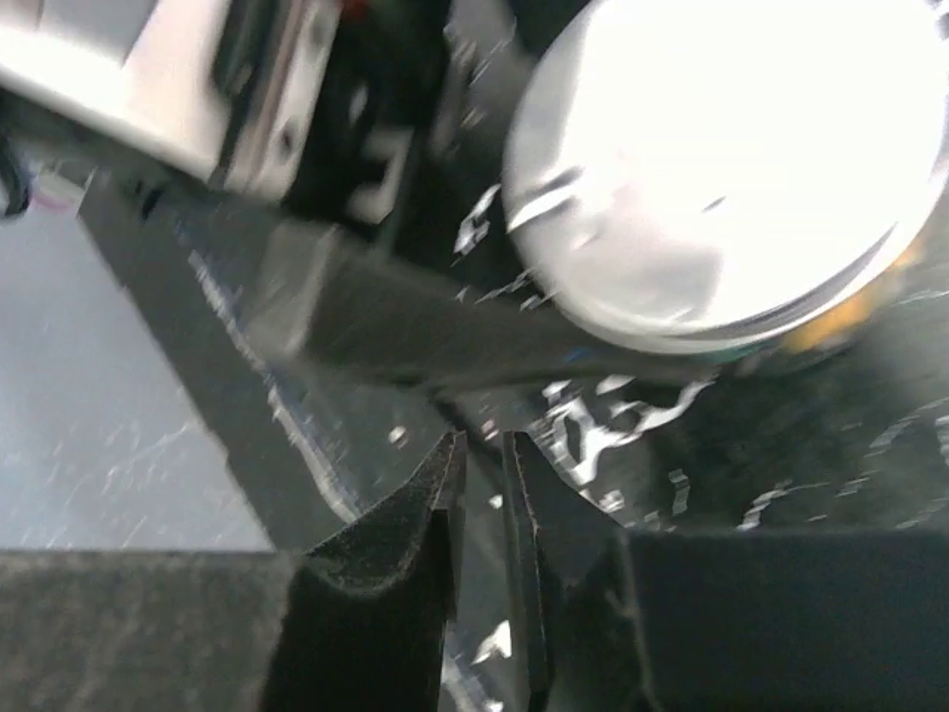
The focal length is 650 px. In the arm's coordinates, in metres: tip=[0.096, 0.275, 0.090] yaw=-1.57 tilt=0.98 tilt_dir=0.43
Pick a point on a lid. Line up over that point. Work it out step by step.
Lid: at (728, 134)
Spot straight below the gripper: (606, 416)
Gap right in the picture ≈ 0.055 m
Gap up in the picture ≈ 0.061 m
Picture right, in the arm's axes = (cos(yaw), sin(yaw)) = (cos(-1.57), sin(-1.57)) = (0.001, -1.000)
Picture up, in the arm's axes = (-sin(yaw), cos(yaw)) = (1.000, 0.001)
Move = gap right * picture right + gap up * picture up = 0.055 * (0.001, -1.000) + 0.061 * (1.000, 0.001) = (0.061, -0.055) m
Goal = tip + move = (0.096, 0.275) + (0.061, -0.055) = (0.157, 0.220) m
Distance to move = sqrt(0.061^2 + (-0.055)^2) = 0.082 m
Lined up to begin with (within 0.02 m)? 0.082 >= 0.02, so no
